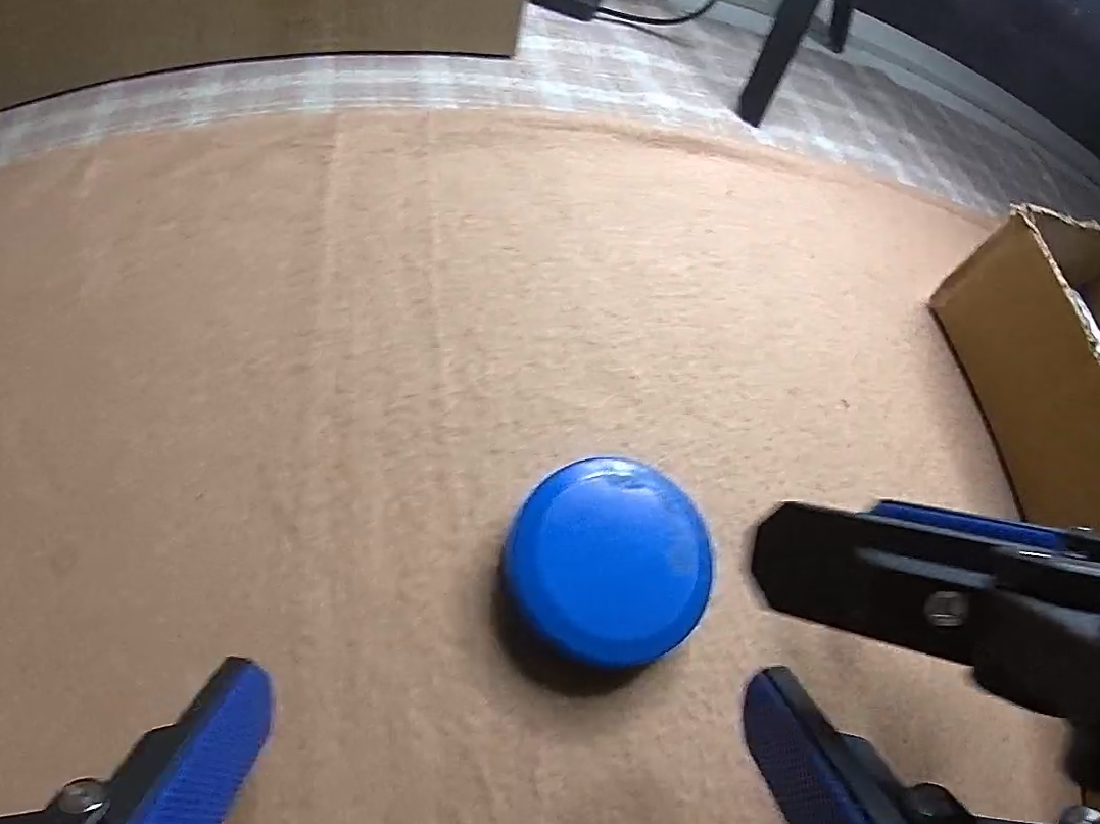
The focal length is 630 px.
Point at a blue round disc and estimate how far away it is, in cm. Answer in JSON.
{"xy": [608, 553], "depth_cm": 13.8}
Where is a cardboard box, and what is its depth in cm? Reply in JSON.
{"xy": [1005, 272], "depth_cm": 16.7}
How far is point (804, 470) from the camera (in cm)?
17.1
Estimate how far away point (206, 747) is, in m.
0.08
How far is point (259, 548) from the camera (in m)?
0.14
